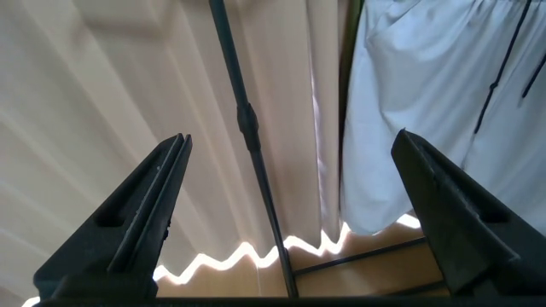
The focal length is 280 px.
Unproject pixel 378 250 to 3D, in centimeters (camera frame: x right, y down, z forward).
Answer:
(43.5, 38.1, 110.8)

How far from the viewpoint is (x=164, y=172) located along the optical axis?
0.11 meters

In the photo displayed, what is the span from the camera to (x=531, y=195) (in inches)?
23.73

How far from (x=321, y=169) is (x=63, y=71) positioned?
68.0 cm

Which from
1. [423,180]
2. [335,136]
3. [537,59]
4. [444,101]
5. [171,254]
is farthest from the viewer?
[171,254]

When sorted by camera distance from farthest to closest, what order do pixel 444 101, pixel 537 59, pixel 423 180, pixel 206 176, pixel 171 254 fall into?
pixel 171 254 > pixel 206 176 > pixel 444 101 > pixel 537 59 > pixel 423 180

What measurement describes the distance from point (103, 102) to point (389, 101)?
63.8cm

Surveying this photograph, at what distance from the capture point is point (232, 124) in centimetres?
71.1

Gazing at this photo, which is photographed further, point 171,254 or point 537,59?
point 171,254

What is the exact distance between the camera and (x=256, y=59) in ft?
2.08

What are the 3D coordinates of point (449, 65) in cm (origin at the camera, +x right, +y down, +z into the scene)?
(31.5, -15.6, 48.4)

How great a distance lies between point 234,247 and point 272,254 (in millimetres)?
167

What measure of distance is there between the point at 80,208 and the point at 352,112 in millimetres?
849

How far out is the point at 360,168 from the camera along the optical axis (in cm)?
79.1

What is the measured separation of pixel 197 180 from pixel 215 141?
158mm

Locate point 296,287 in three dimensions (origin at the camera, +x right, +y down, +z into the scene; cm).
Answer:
(10.4, 50.2, 105.1)

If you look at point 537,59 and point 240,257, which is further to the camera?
point 240,257

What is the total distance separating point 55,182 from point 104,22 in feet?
1.68

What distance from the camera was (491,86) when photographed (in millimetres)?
502

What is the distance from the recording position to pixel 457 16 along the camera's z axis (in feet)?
1.40

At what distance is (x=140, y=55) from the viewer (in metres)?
0.56

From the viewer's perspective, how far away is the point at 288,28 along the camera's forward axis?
55.3 cm

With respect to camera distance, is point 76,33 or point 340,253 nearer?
point 76,33
